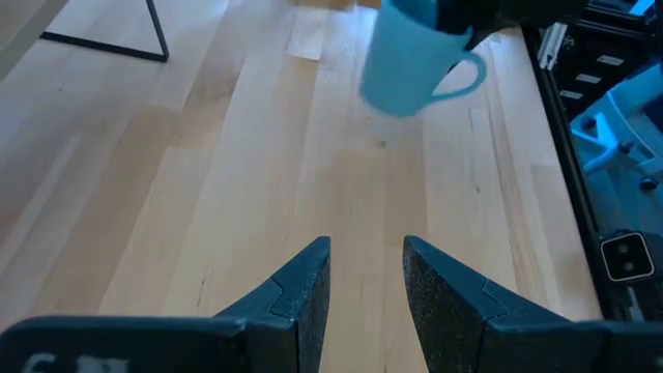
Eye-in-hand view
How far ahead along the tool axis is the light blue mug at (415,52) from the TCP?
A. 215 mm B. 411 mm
A
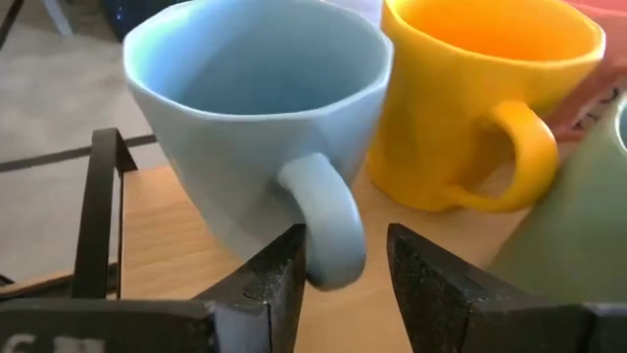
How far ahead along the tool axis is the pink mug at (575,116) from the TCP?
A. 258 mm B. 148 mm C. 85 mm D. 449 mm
C
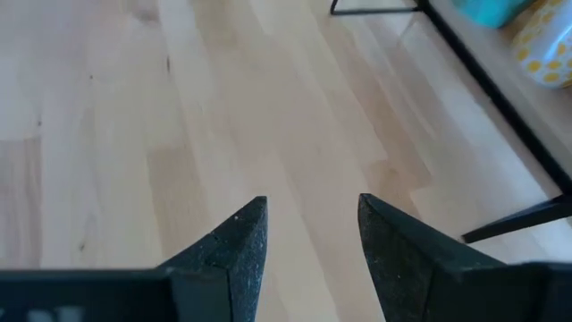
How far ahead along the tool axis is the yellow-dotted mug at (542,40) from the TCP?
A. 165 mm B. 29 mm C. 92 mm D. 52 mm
A
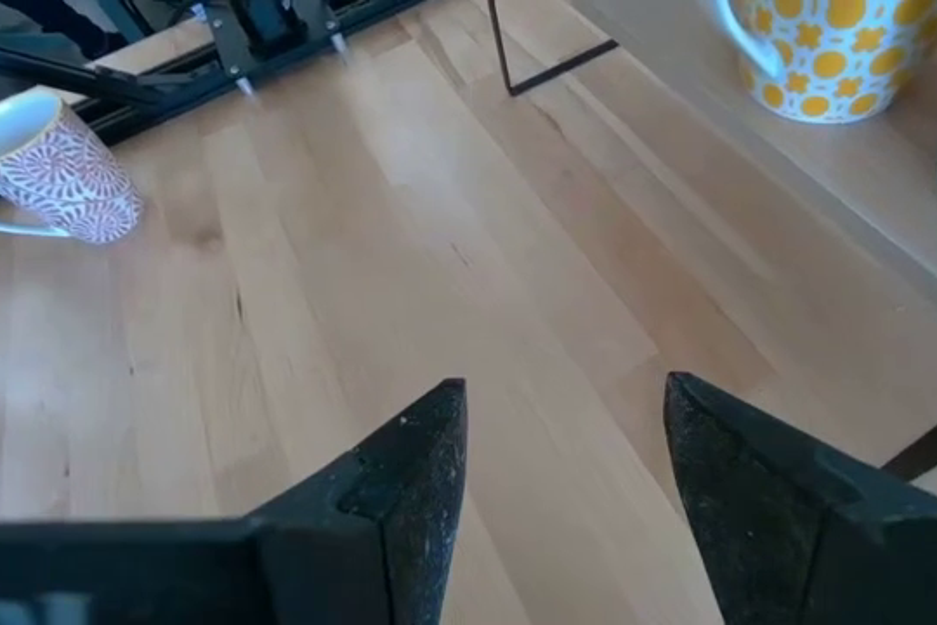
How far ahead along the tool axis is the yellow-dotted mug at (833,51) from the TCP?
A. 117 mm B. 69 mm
A
